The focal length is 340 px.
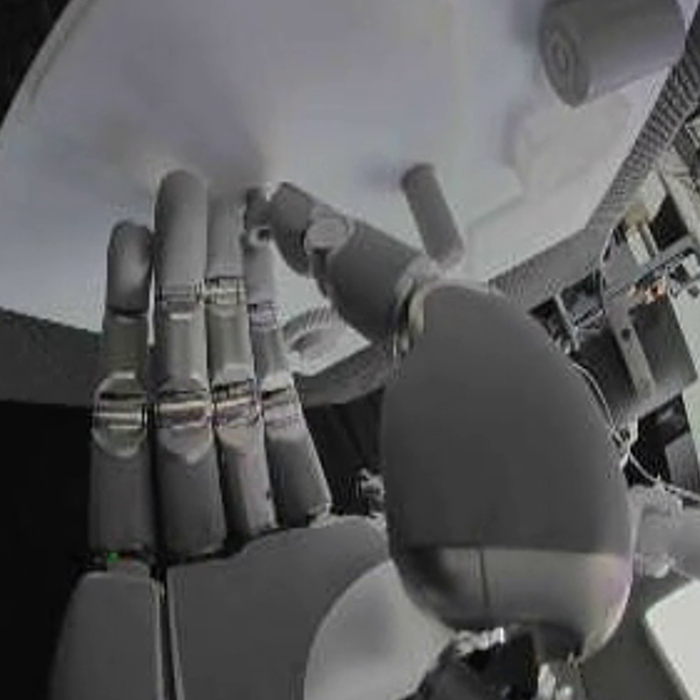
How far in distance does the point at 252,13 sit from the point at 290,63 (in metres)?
0.02

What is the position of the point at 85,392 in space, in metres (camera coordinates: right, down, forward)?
(-0.228, 0.033, 0.235)

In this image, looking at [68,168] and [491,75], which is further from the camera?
[491,75]

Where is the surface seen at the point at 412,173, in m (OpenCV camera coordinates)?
(0.029, -0.064, 0.142)

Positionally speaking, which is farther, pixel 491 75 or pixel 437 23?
pixel 491 75

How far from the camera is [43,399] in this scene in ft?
0.71

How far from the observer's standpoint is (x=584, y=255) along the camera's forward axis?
0.47 meters

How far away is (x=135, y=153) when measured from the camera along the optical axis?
0.293 feet

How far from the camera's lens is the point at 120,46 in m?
0.06

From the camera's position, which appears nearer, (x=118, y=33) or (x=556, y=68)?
(x=118, y=33)

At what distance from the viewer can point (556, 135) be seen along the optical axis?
0.508 feet

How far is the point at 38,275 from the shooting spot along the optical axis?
11.0 centimetres

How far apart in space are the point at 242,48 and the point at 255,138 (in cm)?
3.1

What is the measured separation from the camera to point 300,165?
126 mm

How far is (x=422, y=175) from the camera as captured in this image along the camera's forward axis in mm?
138

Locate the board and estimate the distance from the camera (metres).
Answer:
(247, 58), 0.080 metres

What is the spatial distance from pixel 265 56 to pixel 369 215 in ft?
0.34

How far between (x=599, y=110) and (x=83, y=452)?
449 millimetres

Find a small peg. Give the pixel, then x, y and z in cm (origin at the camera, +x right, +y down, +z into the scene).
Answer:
(427, 208), at (3.3, -4.8, 13.5)
